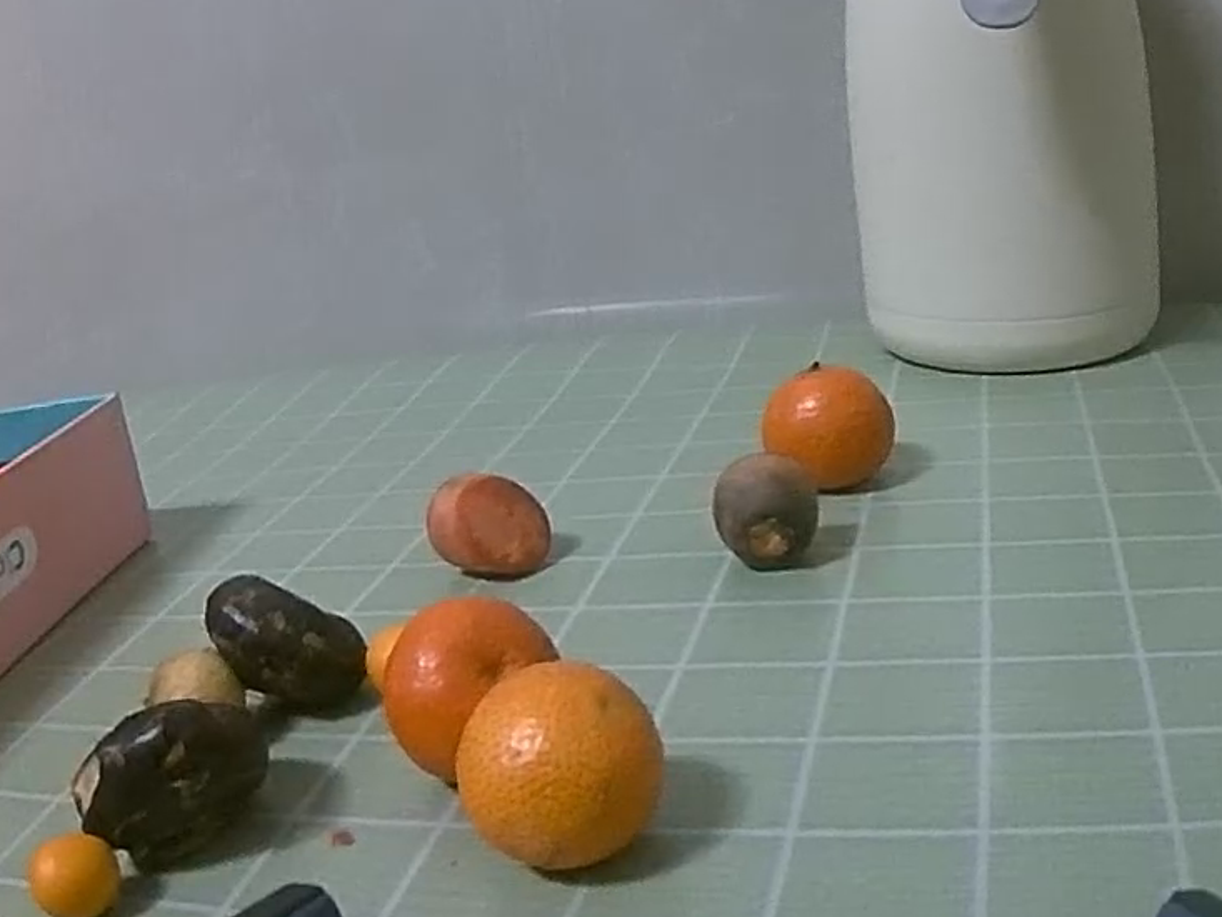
> Scanning the photo bottom row first and moving up, which gets encountered earlier, the brownish round fruit near column 490, row 522 or the orange near column 564, row 749?
(1) the brownish round fruit
(2) the orange
(2) the orange
> Treating the picture as a map oriented with north at the top, which is further south: the orange near column 564, row 749 or the brownish round fruit near column 490, row 522?
(1) the orange
(2) the brownish round fruit
(1) the orange
> If the camera were focused on the orange near column 564, row 749, would switching to the brownish round fruit near column 490, row 522 mean focusing nearer?
(1) no
(2) yes
(1) no
